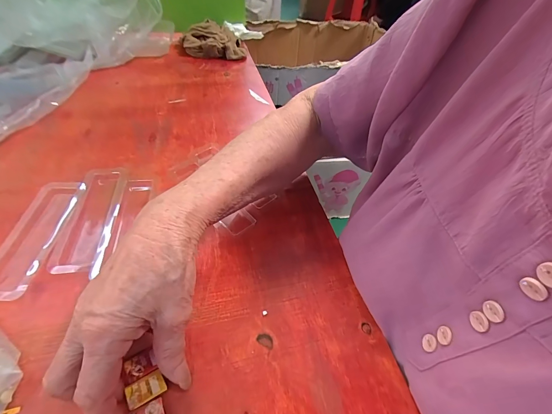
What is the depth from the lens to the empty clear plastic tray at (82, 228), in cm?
31.1
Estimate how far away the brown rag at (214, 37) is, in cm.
61.1
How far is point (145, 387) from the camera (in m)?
0.206
